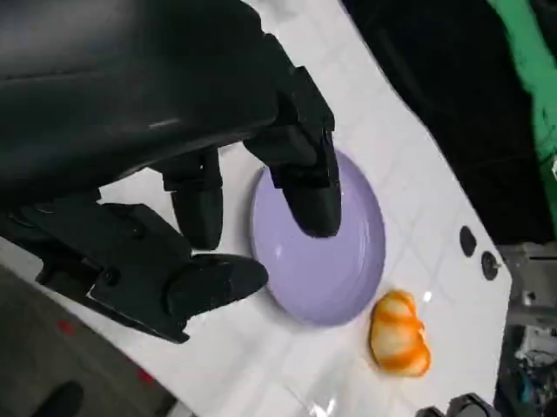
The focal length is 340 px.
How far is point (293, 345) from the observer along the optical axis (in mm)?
338

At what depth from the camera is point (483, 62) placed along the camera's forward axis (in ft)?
2.302

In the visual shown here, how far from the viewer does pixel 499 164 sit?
0.797m

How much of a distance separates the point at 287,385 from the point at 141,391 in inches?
25.50

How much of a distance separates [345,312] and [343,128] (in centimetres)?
23.2

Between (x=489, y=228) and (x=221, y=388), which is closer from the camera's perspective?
(x=221, y=388)

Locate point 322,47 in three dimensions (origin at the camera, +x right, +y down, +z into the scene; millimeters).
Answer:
(52, -215, 450)

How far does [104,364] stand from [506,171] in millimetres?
1031

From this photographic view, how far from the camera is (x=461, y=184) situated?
875mm

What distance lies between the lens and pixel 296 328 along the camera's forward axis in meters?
0.343

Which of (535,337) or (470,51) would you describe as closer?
(470,51)

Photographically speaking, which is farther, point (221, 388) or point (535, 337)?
point (535, 337)

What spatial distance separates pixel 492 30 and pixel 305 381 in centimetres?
73.0

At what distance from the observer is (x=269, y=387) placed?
31.3 centimetres

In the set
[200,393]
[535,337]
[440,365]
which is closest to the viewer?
[200,393]

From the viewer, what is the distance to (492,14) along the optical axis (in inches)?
25.56

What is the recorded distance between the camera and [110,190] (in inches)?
10.18

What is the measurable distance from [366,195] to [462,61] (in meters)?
0.511

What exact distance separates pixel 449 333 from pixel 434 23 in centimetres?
61.7

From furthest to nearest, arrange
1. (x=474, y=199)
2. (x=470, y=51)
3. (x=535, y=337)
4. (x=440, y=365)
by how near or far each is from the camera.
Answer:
(x=535, y=337)
(x=474, y=199)
(x=470, y=51)
(x=440, y=365)

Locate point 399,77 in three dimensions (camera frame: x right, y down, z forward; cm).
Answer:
(28.1, -32.1, 82.3)

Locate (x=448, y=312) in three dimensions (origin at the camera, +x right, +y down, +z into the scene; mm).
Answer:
(254, 158, 523)

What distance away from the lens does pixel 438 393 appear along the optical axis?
47.1cm
